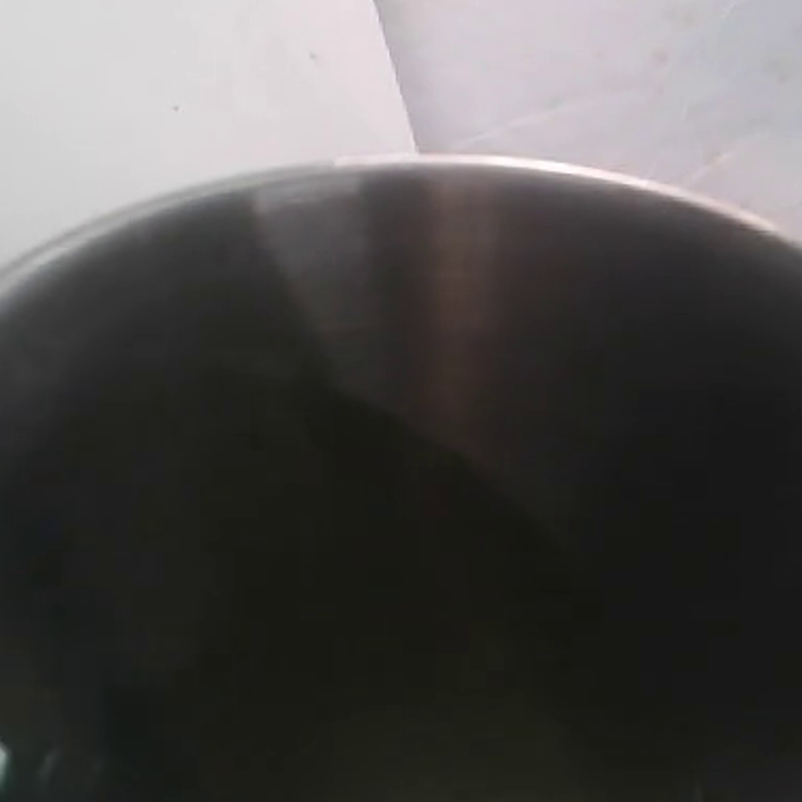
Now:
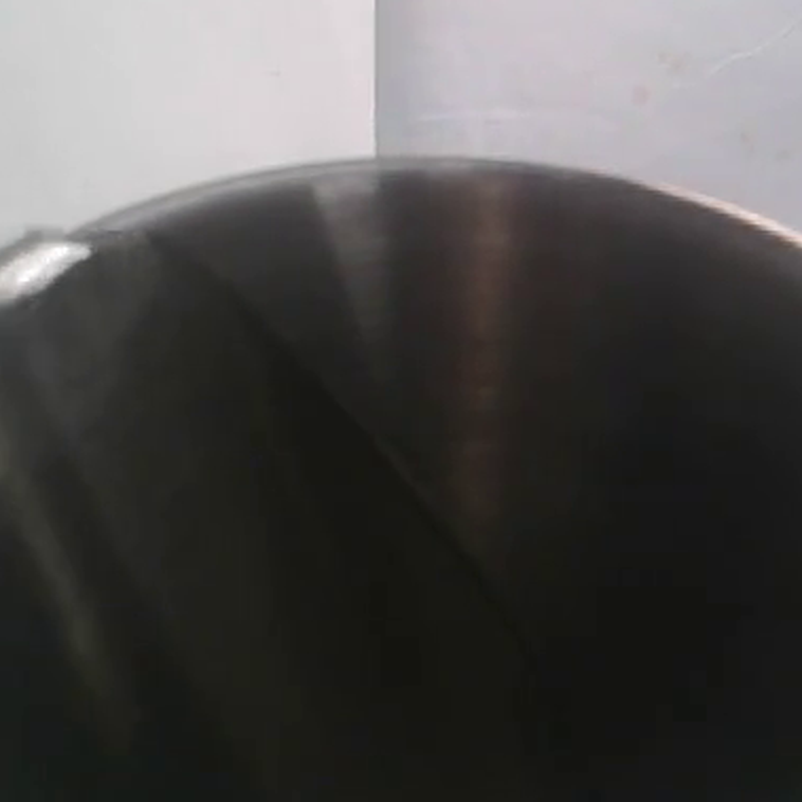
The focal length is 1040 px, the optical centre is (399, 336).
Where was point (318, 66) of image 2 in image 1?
[348, 131]
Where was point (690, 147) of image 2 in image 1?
[722, 90]
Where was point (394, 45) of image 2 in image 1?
[413, 90]
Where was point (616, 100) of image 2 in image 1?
[637, 70]
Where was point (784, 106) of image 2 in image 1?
[801, 22]
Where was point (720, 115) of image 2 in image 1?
[741, 51]
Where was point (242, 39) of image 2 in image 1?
[270, 127]
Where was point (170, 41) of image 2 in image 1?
[206, 147]
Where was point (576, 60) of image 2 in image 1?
[587, 46]
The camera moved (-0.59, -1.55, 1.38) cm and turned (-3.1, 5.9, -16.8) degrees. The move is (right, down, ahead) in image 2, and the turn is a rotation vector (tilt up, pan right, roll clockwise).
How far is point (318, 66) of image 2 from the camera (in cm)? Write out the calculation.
In image 1: (348, 131)
Lens distortion: small
With the camera's turn undone = (348, 131) rotated by (3.1, -5.9, 16.8) degrees = (311, 49)
Shift in y = 49 - 66 = -17 px
Pixels from centre = 49 - 336 = -287 px
Depth = (focal length * move down - pixels from centre * move ahead) / shift = (1040 * (-1.55) - (-287) * 1.38) / (-17) = (-1612 - (-396.06)) / (-17) = -1215.94 / (-17) = 71.5 cm
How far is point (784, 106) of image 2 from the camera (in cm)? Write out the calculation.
In image 1: (801, 22)
Lens distortion: small
With the camera's turn undone = (801, 22) rotated by (3.1, -5.9, 16.8) degrees = (767, 86)
Shift in y = 86 - 106 = -20 px
Pixels from centre = 86 - 336 = -250 px
Depth = (focal length * move down - pixels from centre * move ahead) / shift = (1040 * (-1.55) - (-250) * 1.38) / (-20) = (-1612 - (-345)) / (-20) = -1267 / (-20) = 63.4 cm
